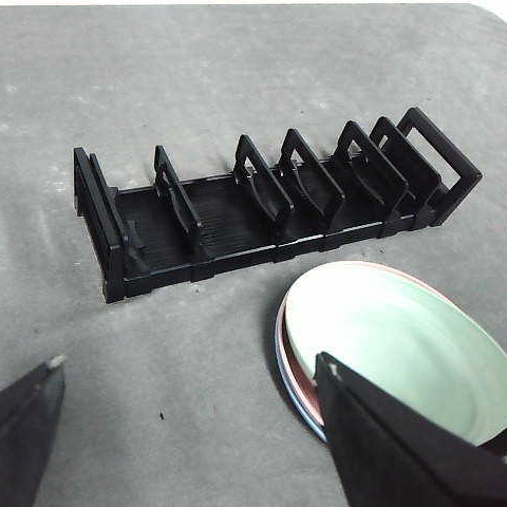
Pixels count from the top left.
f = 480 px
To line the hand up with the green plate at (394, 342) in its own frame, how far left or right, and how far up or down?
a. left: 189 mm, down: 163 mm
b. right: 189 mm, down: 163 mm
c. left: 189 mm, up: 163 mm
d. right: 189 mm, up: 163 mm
b.
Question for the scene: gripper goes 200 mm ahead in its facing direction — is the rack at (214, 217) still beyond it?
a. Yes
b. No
a.
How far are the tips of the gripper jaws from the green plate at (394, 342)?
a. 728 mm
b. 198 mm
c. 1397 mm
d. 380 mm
d.
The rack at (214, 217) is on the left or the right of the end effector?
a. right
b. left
a.
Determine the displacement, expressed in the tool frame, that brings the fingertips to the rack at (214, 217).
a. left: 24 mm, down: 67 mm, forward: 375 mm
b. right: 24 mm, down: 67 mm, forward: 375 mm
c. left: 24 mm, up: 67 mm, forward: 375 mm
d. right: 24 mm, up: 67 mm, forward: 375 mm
b.
